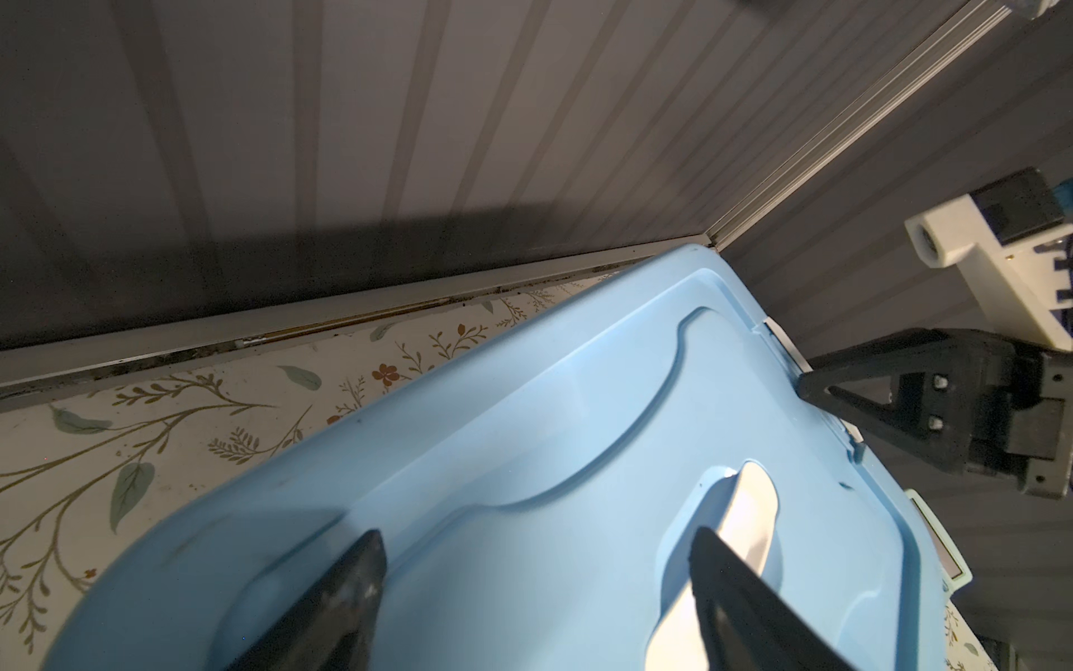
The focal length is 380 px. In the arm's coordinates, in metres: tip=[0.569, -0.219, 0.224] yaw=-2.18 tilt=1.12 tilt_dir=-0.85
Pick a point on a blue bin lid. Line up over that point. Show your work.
Blue bin lid: pixel (531, 499)
Where the gripper would land: (499, 562)
Error right in the picture ≈ 0.010 m
Error up in the picture ≈ 0.018 m
Picture right, in the arm's axes = (cos(yaw), sin(yaw)) = (cos(-2.18), sin(-2.18)) = (-0.572, -0.820)
Picture up, in the arm's axes = (-sin(yaw), cos(yaw)) = (0.820, -0.572)
Move = error right * picture right + error up * picture up = 0.010 * (-0.572, -0.820) + 0.018 * (0.820, -0.572) = (0.009, -0.018) m
Target = tip + move = (0.569, -0.219) + (0.009, -0.018) = (0.578, -0.237) m
Length of the move = sqrt(0.009^2 + (-0.018)^2) = 0.02012 m
Lined up before the move (within 0.02 m)? 0.02012 >= 0.02, so no
